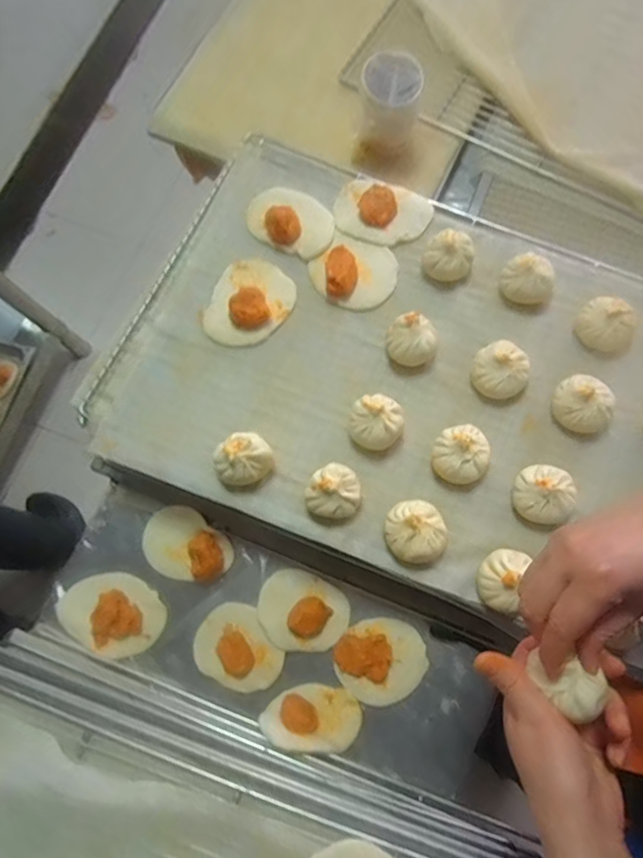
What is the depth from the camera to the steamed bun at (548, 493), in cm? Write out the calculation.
Edges: (510, 497), (577, 497)
Actual size across the line of sight ≈ 6.6 cm
Size in the image = 577 - 510 = 67 px
Focal length ≈ 520 px
Depth = focal length × actual size / size in the image = 520 × 6.6 / 67 = 51.2 cm
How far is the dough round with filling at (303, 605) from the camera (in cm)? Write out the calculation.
Edges: (256, 610), (350, 610)
Actual size across the line of sight ≈ 10.5 cm
Size in the image = 350 - 256 = 94 px
Depth = focal length × actual size / size in the image = 520 × 10.5 / 94 = 58.1 cm
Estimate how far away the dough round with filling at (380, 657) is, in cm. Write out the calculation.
Edges: (333, 662), (429, 662)
Actual size across the line of sight ≈ 10.4 cm
Size in the image = 429 - 333 = 96 px
Depth = focal length × actual size / size in the image = 520 × 10.4 / 96 = 56.3 cm
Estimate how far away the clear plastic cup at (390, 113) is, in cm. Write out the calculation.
Edges: (392, 50), (389, 161)
Actual size across the line of sight ≈ 13.6 cm
Size in the image = √((392 - 389)² + (161 - 50)²) = 111 px
Depth = focal length × actual size / size in the image = 520 × 13.6 / 111 = 63.7 cm
